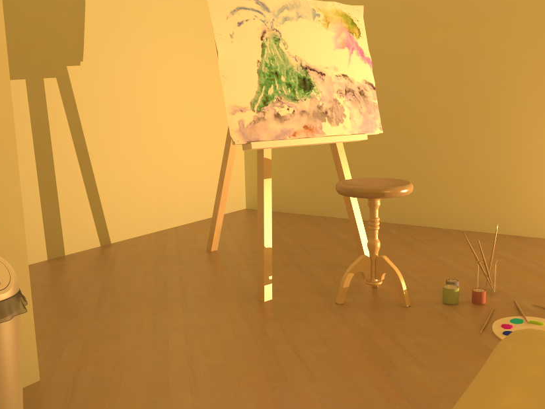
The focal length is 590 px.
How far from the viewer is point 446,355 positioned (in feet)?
6.90

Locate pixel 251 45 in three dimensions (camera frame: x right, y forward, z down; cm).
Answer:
(-10, 274, -74)

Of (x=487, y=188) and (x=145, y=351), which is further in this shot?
(x=487, y=188)

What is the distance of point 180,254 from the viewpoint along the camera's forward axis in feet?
12.0

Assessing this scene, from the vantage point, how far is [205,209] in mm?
4774

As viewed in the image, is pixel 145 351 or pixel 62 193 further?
pixel 62 193

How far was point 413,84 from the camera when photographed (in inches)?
165

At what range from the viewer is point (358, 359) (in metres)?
2.09

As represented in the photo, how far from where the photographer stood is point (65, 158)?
3.66m

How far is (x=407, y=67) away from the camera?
13.7ft

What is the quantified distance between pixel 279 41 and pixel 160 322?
1.43m

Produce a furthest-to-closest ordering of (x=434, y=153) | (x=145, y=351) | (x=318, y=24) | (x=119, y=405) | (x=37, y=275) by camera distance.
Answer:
1. (x=434, y=153)
2. (x=37, y=275)
3. (x=318, y=24)
4. (x=145, y=351)
5. (x=119, y=405)

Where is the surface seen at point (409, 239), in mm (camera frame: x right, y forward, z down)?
(916, 3899, 235)

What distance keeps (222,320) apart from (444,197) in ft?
7.45

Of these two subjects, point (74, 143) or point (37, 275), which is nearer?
point (37, 275)

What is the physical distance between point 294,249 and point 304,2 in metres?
1.50

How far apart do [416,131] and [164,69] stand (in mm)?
1883

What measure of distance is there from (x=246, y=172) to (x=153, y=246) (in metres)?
1.50

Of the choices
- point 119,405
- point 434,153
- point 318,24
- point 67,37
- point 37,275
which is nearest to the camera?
point 119,405

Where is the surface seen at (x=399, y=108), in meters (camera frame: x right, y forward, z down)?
(0.93, 4.27, -0.70)

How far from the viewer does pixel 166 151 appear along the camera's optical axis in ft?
14.3

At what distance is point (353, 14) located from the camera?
10.6 feet

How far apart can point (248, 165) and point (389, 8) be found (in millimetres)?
1766
